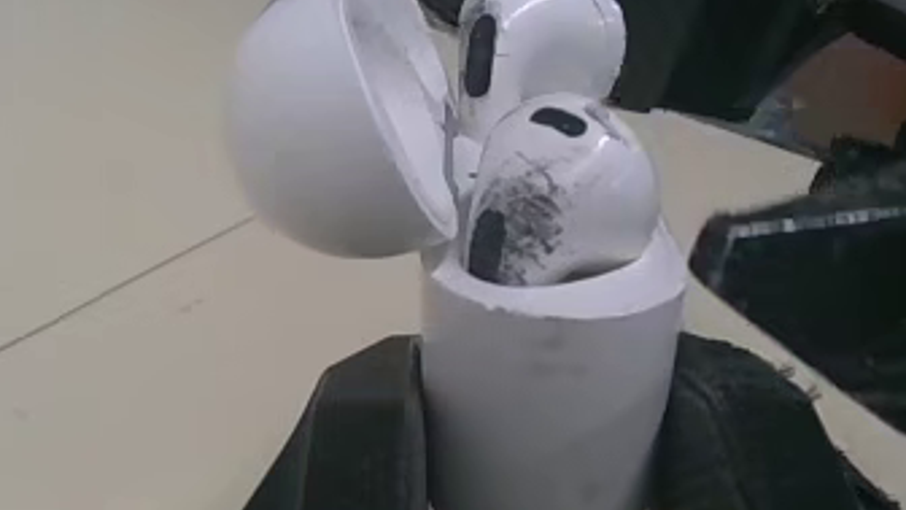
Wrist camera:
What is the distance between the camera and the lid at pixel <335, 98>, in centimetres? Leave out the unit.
7.1
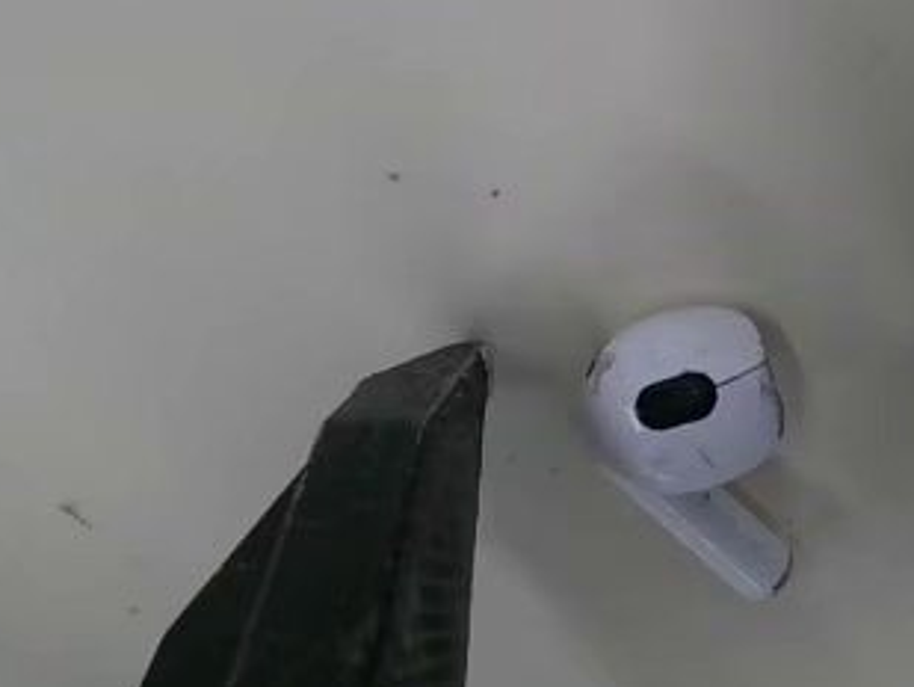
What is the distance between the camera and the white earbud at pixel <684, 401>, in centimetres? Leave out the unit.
9.8
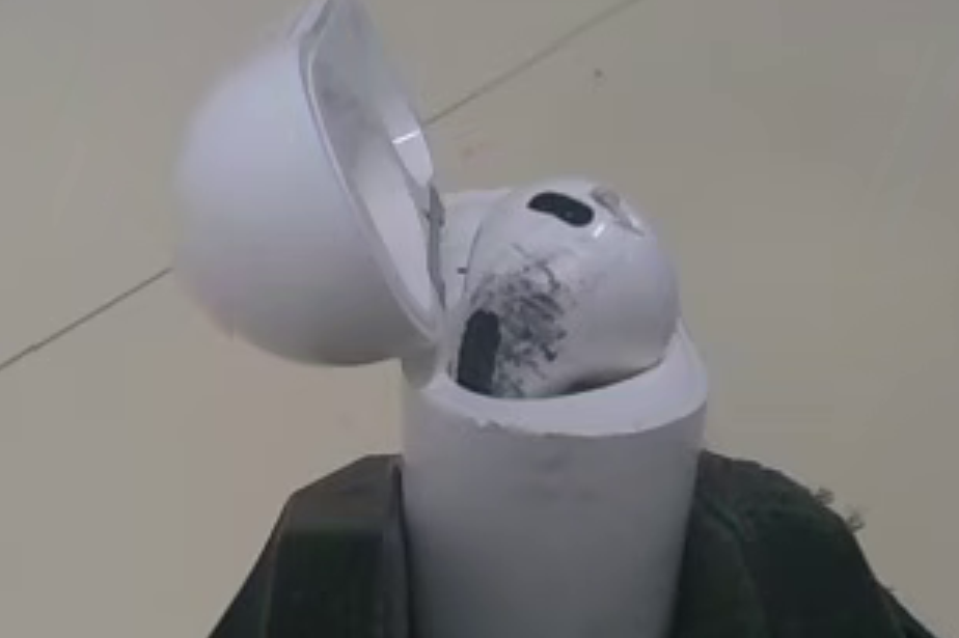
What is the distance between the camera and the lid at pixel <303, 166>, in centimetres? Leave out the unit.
7.0
